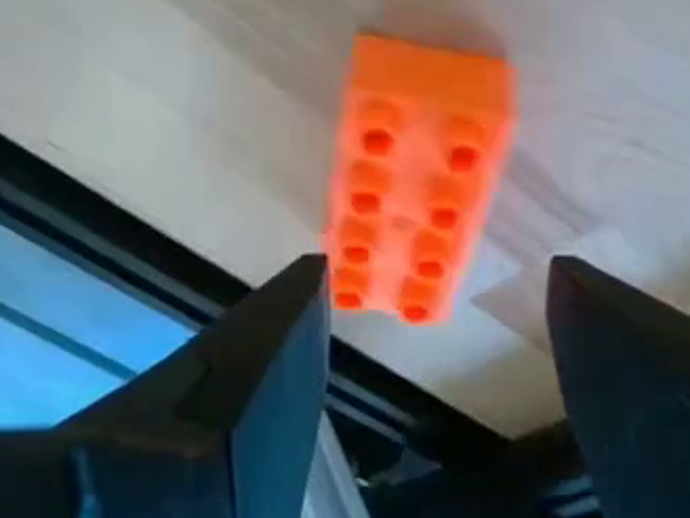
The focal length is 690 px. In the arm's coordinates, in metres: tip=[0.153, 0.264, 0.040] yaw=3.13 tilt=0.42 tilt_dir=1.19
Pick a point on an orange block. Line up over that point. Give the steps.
Orange block: at (417, 175)
Where the gripper would land: (473, 118)
Error right in the image ≈ -0.010 m
Error up in the image ≈ -0.013 m
Image right, in the arm's axes = (cos(yaw), sin(yaw)) = (cos(3.13), sin(3.13)) = (-1.000, 0.012)
Image up, in the arm's axes = (-sin(yaw), cos(yaw)) = (-0.012, -1.000)
Move = error right × image right + error up × image up = -0.010 × (-1.000, 0.012) + (-0.013) × (-0.012, -1.000) = (0.010, 0.013) m
Goal = tip + move = (0.153, 0.264) + (0.010, 0.013) = (0.163, 0.277) m
Length of the move = √(0.010² + 0.013²) = 0.016 m
Lined up to begin with (within 0.02 m)? 0.016 < 0.02, so yes
